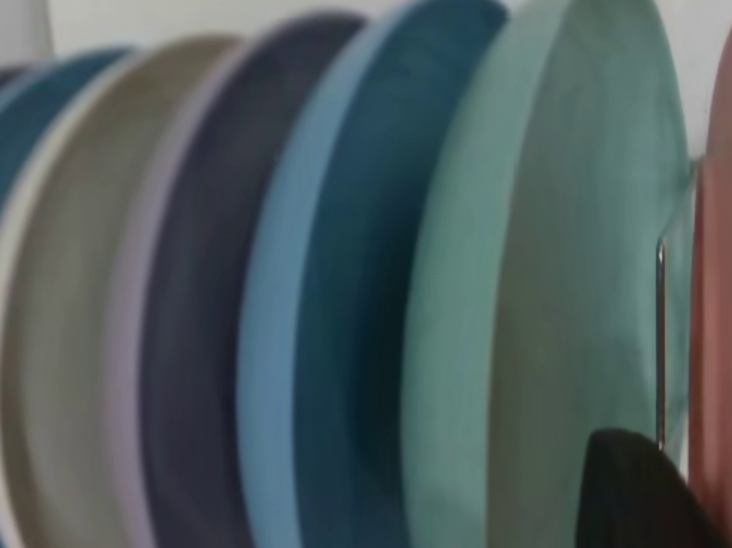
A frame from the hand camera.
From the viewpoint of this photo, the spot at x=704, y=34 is 31.8 cm away.
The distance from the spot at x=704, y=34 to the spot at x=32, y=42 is 30.1 cm.
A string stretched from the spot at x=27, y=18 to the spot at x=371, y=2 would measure 17.9 cm.
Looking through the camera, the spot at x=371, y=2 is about 36.6 cm away.
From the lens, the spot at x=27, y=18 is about 43.7 cm away.
